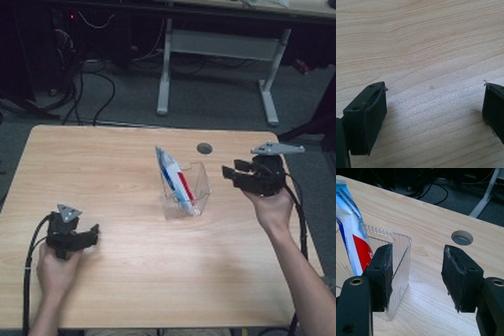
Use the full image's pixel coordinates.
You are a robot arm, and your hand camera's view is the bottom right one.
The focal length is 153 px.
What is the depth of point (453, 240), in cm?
35.6
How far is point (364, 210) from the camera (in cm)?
44.0
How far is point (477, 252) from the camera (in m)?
0.33
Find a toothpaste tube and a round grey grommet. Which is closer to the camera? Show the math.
Toothpaste tube: at (349, 227), depth ≈ 19.6 cm
Round grey grommet: at (461, 237), depth ≈ 36.6 cm
Comparison: 19.6 < 36.6
Closer: toothpaste tube
